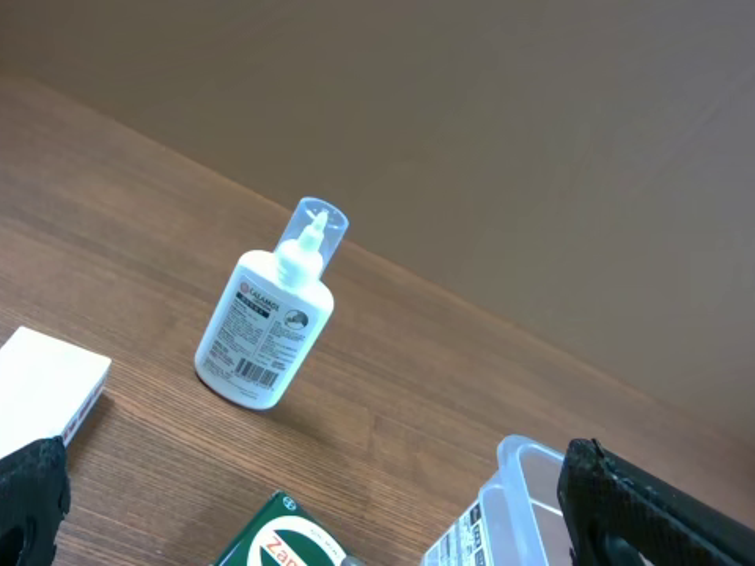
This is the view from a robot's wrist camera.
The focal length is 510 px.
I need to know whether the green packet at (282, 540) is less than 0.3 meters from the hand's fingertips.
[a] Yes [b] No

a

Estimate the straight-line distance from the gripper tips to the white box at (35, 390).
[a] 0.20 meters [b] 0.12 meters [c] 0.07 meters

a

